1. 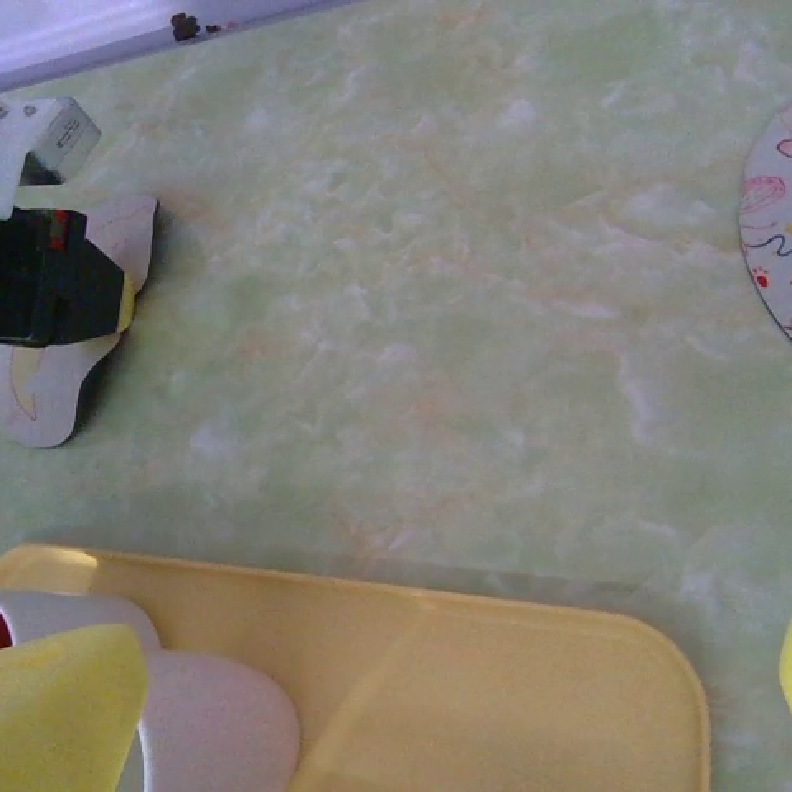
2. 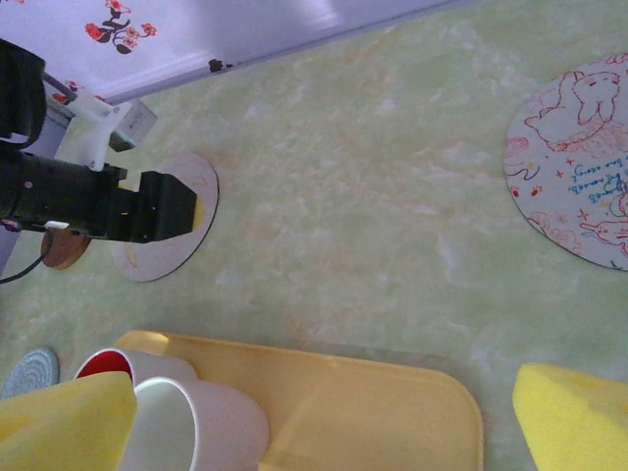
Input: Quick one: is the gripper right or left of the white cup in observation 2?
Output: right
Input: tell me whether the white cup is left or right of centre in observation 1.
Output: left
